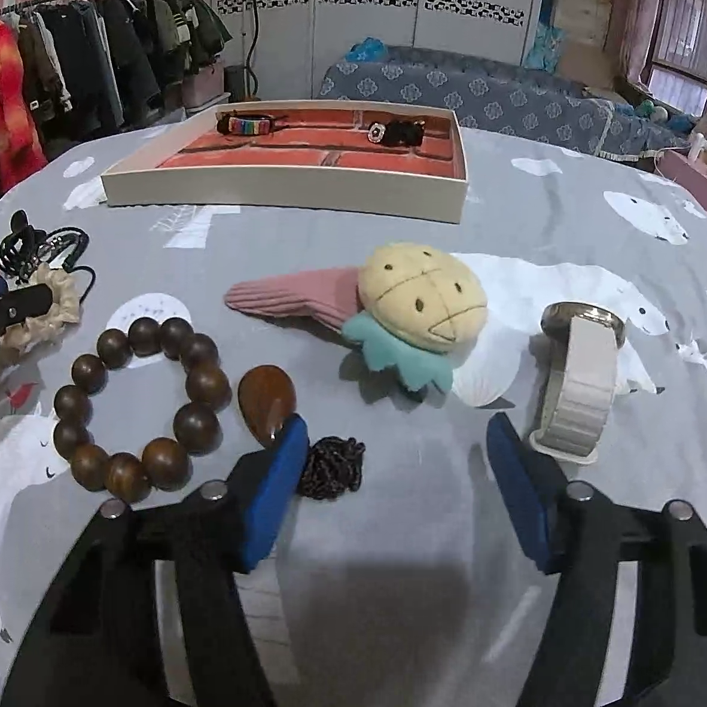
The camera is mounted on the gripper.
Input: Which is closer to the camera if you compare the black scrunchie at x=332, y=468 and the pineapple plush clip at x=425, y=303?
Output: the black scrunchie
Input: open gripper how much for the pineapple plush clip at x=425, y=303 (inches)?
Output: 2.1 inches
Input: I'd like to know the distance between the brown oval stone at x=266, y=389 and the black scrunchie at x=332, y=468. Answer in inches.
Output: 1.8 inches
